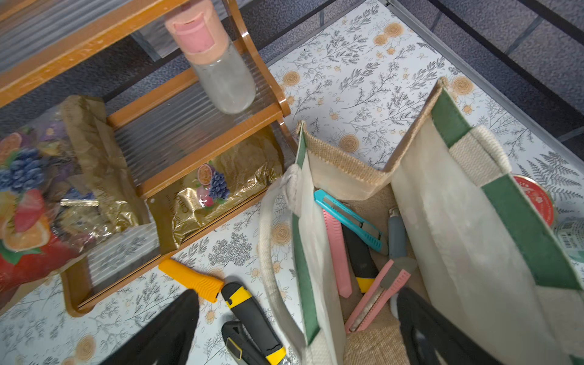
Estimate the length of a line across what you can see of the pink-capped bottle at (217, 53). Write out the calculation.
True span: about 4.9 cm
Opposite edges: (193, 68), (233, 45)
Span in pixels = sqrt((233 - 193)^2 + (68 - 45)^2) = 46 px
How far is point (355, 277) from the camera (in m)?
0.352
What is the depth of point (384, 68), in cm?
46.3
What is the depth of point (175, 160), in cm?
28.0
